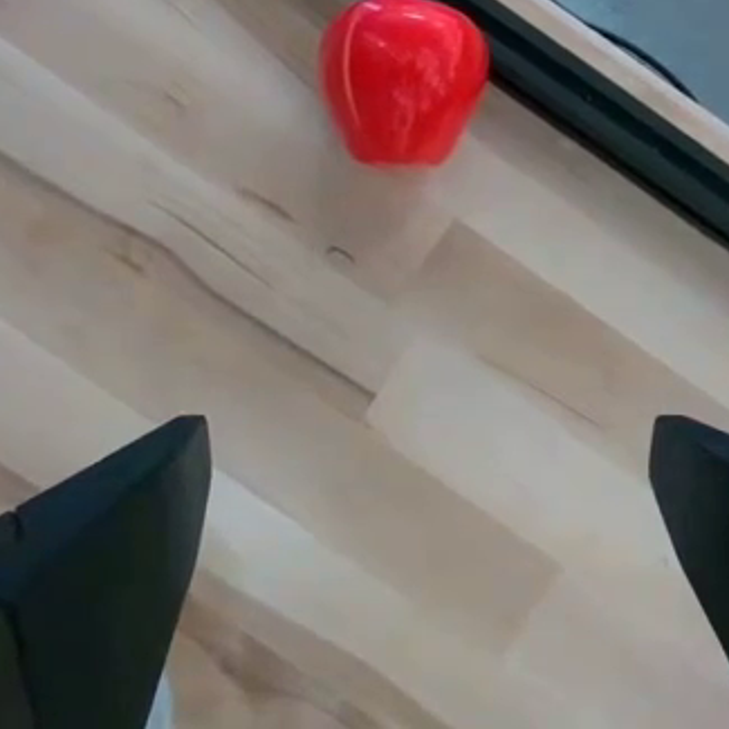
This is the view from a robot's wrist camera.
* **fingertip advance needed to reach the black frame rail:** 18.0 cm.
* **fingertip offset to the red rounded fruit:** Left by 0.4 cm, then up by 4.8 cm, then forward by 15.9 cm.
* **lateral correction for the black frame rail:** Right by 11.9 cm.
